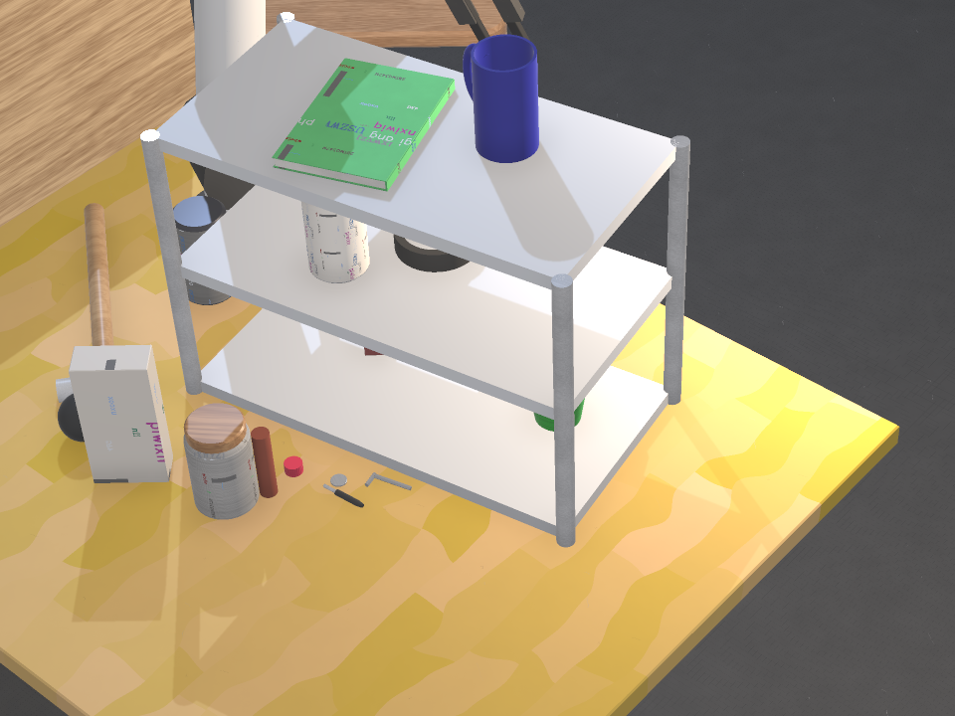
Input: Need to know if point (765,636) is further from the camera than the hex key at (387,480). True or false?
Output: true
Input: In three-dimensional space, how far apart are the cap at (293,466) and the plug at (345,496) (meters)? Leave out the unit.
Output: 0.07
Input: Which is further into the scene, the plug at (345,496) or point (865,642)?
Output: point (865,642)
